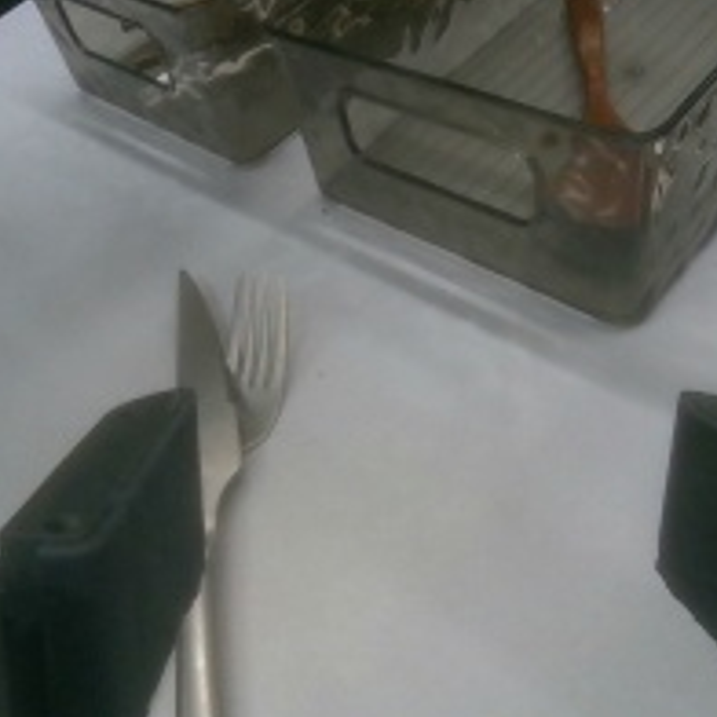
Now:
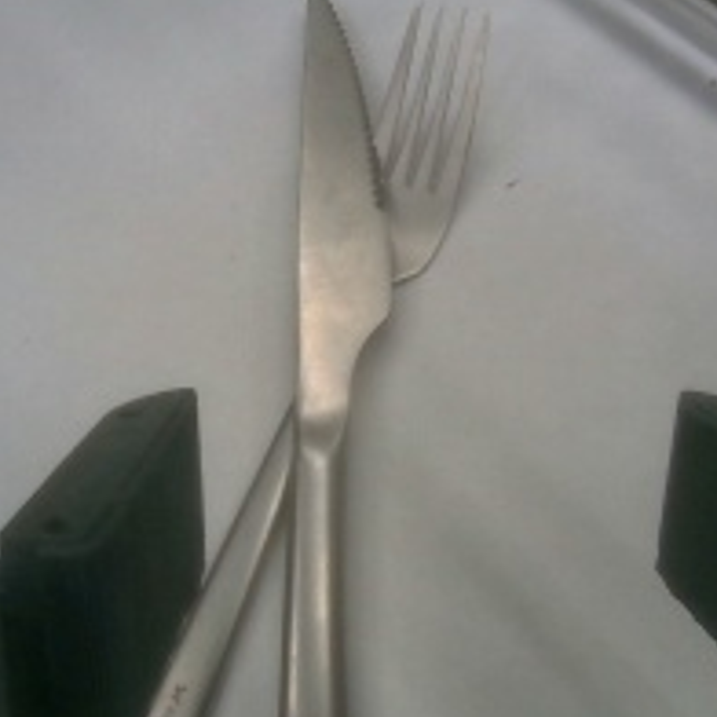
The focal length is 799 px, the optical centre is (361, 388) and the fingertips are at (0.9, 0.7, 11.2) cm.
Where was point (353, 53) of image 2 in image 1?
[210, 311]
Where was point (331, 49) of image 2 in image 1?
[191, 310]
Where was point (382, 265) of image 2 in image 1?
[234, 437]
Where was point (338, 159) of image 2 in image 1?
[204, 374]
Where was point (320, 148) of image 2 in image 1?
[187, 370]
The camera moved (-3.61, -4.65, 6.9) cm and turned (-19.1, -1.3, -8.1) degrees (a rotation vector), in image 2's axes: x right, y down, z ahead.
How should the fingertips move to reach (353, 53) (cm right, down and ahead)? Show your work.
In image 1: (210, 311)
Lens distortion: small
With the camera's turn undone = (210, 311) rotated by (19.1, 1.3, 8.1) degrees = (248, 2)
Shift in x = 248 - 353 = -105 px
Pixels from centre = 248 - 361 = -113 px
Depth = (focal length * move right - pixels from centre * move ahead) / shift = (799 * (-3.61) - (-113) * 6.9) / (-105) = (-2884.39 - (-779.7)) / (-105) = -2104.69 / (-105) = 20.0 cm
Right of the camera = (x - centre x) * depth / focal length = (353 - 361) * 20.0 / 799 = -0.2 cm
Down from the camera = (y - centre y) * depth / focal length = (53 - 388) * 20.0 / 799 = -8.4 cm
Offset = (right, down, depth) - fingertips = (-0.2, -8.4, 20.0) - (0.9, 0.7, 11.2) = (-1.1, -9.1, 8.8) cm
Would closing now pinch that exact spot? no
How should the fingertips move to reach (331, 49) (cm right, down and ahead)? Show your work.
In image 1: (191, 310)
Lens distortion: small
With the camera's turn undone = (191, 310) rotated by (19.1, 1.3, 8.1) degrees = (228, -3)
Shift in x = 228 - 331 = -103 px
Pixels from centre = 228 - 361 = -133 px
Depth = (focal length * move right - pixels from centre * move ahead) / shift = (799 * (-3.61) - (-133) * 6.9) / (-103) = (-2884.39 - (-917.7)) / (-103) = -1966.69 / (-103) = 19.1 cm
Right of the camera = (x - centre x) * depth / focal length = (331 - 361) * 19.1 / 799 = -0.7 cm
Down from the camera = (y - centre y) * depth / focal length = (49 - 388) * 19.1 / 799 = -8.1 cm
Offset = (right, down, depth) - fingertips = (-0.7, -8.1, 19.1) - (0.9, 0.7, 11.2) = (-1.6, -8.8, 7.9) cm
Would closing now pinch that exact spot? no
